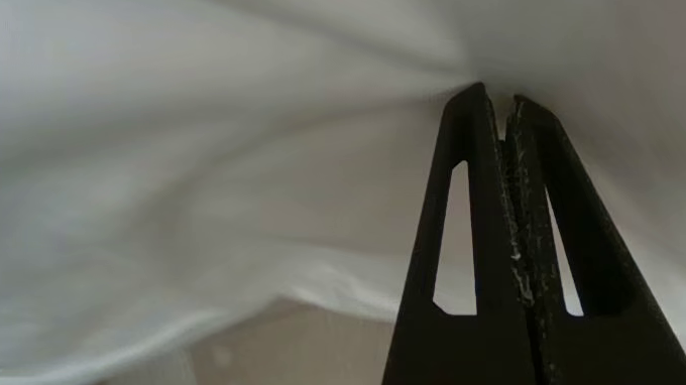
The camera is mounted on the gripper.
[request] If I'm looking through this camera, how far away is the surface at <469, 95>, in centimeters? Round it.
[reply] Close to 14 cm.
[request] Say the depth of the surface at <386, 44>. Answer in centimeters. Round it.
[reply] Looks like 14 cm.
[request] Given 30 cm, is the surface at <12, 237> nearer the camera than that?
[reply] Yes.
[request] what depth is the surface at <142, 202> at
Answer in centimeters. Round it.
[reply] The surface at <142, 202> sits about 19 cm away.
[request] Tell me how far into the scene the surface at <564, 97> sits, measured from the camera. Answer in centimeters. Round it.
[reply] Its depth is about 13 cm.
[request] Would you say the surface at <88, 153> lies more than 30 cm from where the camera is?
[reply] No.
